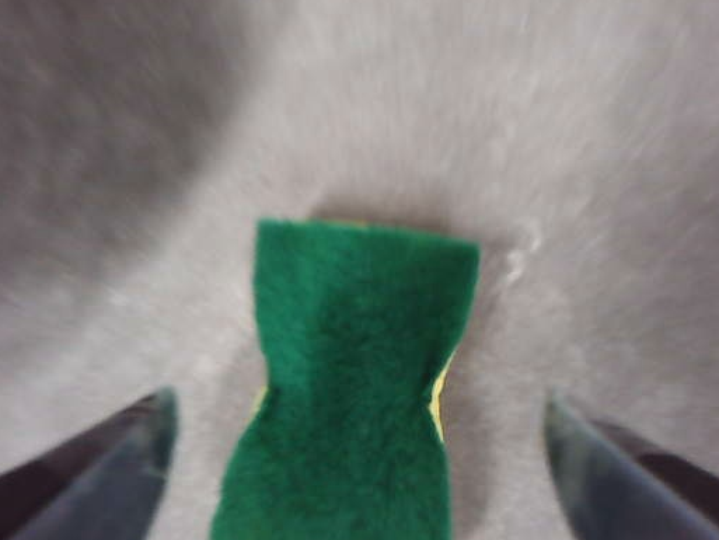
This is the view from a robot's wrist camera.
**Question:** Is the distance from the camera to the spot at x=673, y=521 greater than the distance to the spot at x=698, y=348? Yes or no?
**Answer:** no

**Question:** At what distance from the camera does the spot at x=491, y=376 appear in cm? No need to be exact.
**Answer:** ~21 cm

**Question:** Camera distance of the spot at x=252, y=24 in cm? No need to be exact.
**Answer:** ~23 cm

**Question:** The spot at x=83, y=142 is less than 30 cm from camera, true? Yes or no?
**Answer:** yes

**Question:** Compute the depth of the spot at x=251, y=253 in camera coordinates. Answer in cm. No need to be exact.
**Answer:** ~22 cm

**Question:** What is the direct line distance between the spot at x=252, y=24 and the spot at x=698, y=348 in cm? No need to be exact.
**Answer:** ~19 cm

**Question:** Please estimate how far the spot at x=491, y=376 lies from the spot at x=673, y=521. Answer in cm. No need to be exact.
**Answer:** ~12 cm

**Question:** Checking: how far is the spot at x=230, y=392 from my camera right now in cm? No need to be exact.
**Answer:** ~21 cm

